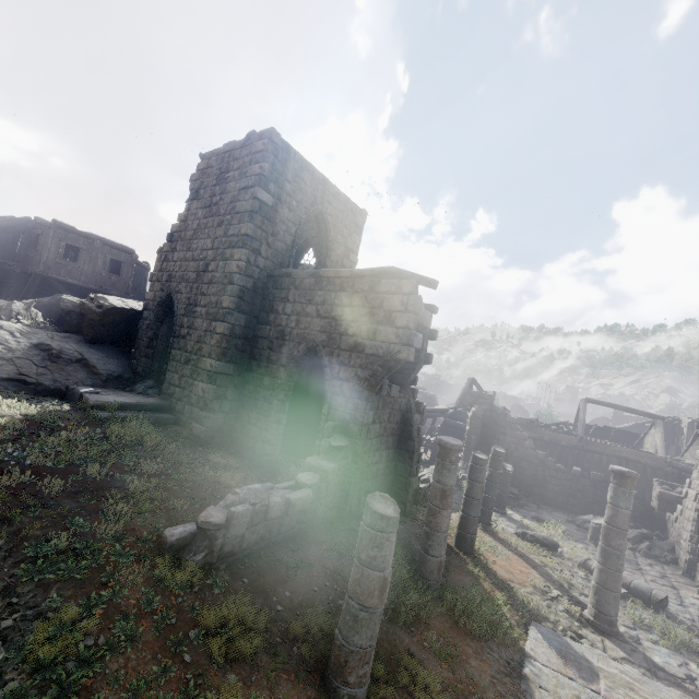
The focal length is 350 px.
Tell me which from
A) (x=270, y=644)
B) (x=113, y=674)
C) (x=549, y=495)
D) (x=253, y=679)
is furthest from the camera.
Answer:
(x=549, y=495)

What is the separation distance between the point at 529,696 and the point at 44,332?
1744 cm

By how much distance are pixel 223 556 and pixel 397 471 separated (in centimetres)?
688

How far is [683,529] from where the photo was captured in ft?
46.9

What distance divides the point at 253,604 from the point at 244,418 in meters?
6.66

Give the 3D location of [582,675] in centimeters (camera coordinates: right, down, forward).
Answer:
(441, 617, 661)

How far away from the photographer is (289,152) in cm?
1232

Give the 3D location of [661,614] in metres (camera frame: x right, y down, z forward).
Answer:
(8.32, 7.06, 9.32)

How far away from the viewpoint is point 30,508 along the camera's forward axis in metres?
5.54

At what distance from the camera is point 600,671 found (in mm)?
6684

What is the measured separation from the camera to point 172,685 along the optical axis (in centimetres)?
404

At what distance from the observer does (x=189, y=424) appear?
37.5 ft

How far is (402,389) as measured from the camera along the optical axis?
39.5 feet

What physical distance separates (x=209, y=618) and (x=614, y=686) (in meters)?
7.38

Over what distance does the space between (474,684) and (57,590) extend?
21.3ft

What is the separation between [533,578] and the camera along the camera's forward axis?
10.3 meters

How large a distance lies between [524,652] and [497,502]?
33.8 feet

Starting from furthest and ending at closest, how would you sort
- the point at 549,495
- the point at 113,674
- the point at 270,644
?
the point at 549,495 → the point at 270,644 → the point at 113,674

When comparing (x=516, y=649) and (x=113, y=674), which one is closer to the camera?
(x=113, y=674)

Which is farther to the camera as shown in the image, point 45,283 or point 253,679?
point 45,283

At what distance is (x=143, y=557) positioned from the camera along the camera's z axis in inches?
210

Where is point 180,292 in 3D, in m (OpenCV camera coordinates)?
(-6.36, -2.16, 13.18)

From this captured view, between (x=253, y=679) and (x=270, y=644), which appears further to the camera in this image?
(x=270, y=644)
